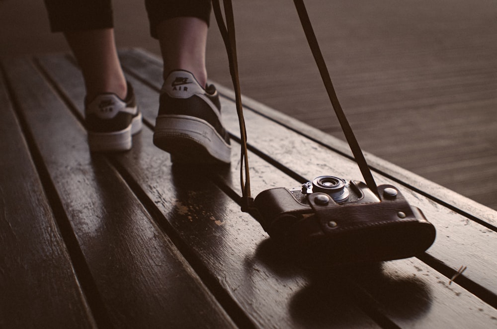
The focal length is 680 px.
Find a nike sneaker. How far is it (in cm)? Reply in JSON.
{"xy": [190, 122], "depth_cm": 81.0}
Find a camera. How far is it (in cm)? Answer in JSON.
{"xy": [343, 222], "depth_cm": 62.8}
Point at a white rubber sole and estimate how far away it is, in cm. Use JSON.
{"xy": [190, 139], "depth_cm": 80.7}
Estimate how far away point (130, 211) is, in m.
0.773
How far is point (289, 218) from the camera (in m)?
0.663
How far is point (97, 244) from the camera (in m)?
0.711
